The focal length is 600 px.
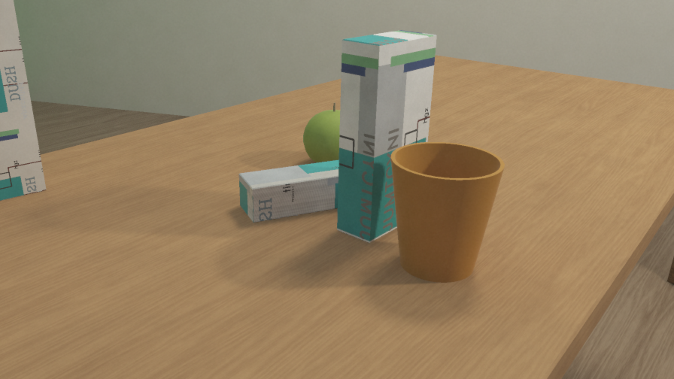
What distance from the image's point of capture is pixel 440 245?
460 mm

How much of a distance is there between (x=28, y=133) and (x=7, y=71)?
0.06 m

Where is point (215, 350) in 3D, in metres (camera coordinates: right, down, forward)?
(-0.079, 0.105, 0.393)

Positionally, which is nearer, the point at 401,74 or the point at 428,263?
the point at 428,263

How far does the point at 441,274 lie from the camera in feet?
1.55

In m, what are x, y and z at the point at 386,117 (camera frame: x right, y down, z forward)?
(0.041, -0.060, 0.503)

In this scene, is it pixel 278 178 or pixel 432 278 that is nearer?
pixel 432 278

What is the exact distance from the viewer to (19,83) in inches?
22.84

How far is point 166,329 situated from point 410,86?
278mm

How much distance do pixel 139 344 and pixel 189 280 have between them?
82 millimetres

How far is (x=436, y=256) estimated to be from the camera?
1.527ft

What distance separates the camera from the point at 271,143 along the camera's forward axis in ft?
2.60

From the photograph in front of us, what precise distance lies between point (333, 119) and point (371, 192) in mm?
184

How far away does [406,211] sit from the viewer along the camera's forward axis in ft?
1.52

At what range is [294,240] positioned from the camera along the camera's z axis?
0.54 meters

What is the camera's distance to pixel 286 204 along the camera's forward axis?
1.893 feet

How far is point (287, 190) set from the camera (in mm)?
572

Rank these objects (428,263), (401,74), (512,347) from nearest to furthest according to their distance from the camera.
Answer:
(512,347) → (428,263) → (401,74)

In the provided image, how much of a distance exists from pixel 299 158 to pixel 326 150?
0.07 m

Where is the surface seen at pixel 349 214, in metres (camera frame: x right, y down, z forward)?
(0.011, 0.023, 0.542)

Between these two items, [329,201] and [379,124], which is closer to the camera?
[379,124]

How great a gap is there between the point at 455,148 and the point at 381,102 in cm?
7.5

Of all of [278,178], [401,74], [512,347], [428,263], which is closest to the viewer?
[512,347]
